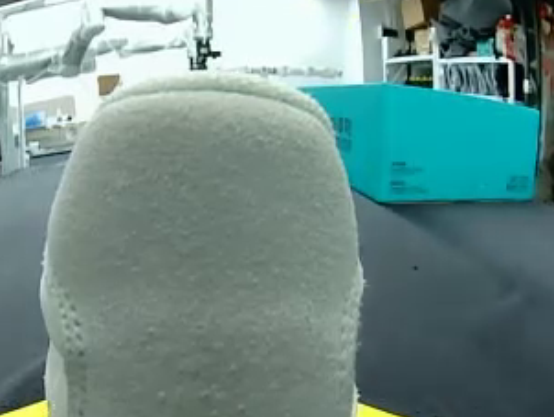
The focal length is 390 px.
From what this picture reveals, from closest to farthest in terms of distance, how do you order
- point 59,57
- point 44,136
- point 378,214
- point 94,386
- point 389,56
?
point 94,386 → point 378,214 → point 59,57 → point 44,136 → point 389,56

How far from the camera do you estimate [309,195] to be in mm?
68

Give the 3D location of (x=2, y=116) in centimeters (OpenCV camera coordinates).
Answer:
(-147.4, -57.2, 170.6)

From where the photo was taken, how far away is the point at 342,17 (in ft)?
15.120

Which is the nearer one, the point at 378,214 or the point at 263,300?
the point at 263,300

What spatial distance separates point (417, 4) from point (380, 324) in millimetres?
5033

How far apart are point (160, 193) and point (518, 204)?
57.1cm

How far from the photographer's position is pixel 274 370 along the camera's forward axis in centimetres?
6.0

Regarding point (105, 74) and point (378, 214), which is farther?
point (105, 74)

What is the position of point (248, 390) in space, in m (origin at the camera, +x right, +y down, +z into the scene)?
(-0.004, 0.029, 0.058)

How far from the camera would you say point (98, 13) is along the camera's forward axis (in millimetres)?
1295

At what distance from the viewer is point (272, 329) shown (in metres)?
0.061

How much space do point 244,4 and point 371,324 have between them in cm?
485.5

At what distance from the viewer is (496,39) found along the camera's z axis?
2.762 m

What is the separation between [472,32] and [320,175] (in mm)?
3836

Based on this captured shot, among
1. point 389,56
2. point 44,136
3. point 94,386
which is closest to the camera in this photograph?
point 94,386

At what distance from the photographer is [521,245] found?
0.334 meters

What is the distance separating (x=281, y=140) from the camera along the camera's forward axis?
68 mm

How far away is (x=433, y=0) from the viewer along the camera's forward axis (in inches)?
158.84

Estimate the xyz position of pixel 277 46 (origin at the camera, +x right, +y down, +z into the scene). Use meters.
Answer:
(0.079, -1.972, 4.440)

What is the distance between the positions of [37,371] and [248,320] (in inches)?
5.95

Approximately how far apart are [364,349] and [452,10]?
386.6cm

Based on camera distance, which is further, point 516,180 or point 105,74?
point 105,74
